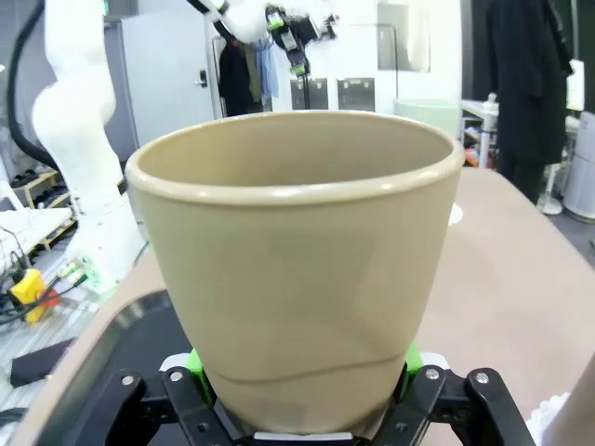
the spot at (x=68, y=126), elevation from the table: 17.2 centimeters.
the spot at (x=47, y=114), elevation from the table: 20.1 centimeters.
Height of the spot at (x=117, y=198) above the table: 1.7 centimeters.
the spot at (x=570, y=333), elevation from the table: 0.0 centimeters.
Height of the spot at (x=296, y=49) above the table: 23.0 centimeters.
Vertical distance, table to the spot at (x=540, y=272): 0.0 centimeters.
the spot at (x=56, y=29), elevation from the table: 34.2 centimeters.
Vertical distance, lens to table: 21.5 centimeters.
